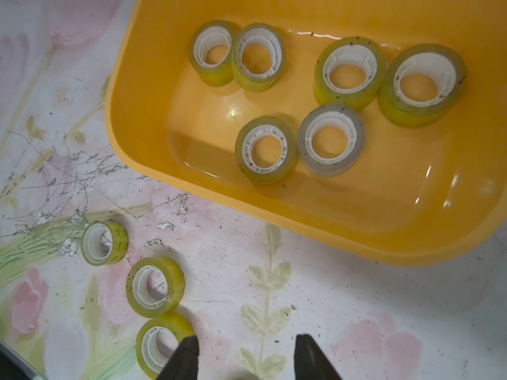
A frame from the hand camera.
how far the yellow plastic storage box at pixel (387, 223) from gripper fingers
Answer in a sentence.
The straight-line distance between the gripper tips and the yellow plastic storage box at pixel (387, 223) is 5.6 in.
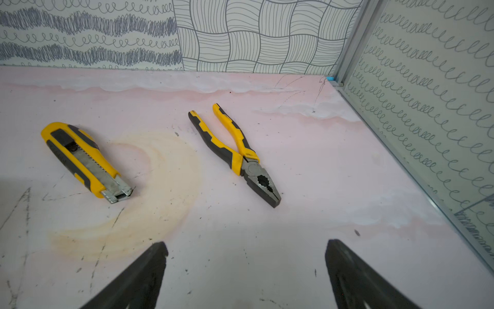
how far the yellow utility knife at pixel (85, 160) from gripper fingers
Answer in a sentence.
The straight-line distance between the gripper tips and the yellow utility knife at pixel (85, 160) is 8.1 in.
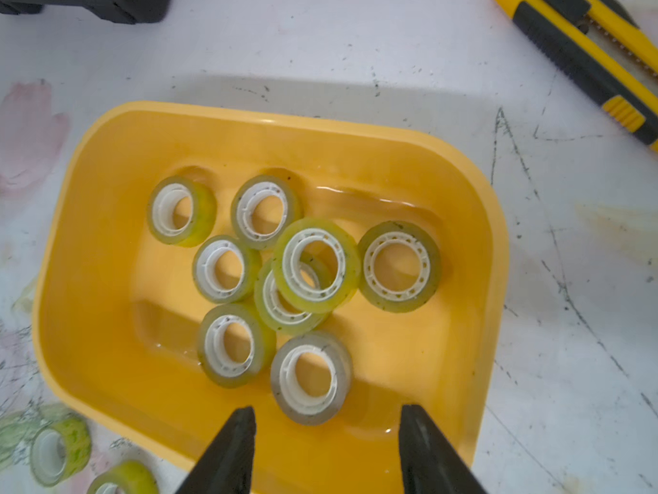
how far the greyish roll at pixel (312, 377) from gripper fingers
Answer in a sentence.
The straight-line distance between the gripper tips and the greyish roll at pixel (312, 377) is 4.6 in.
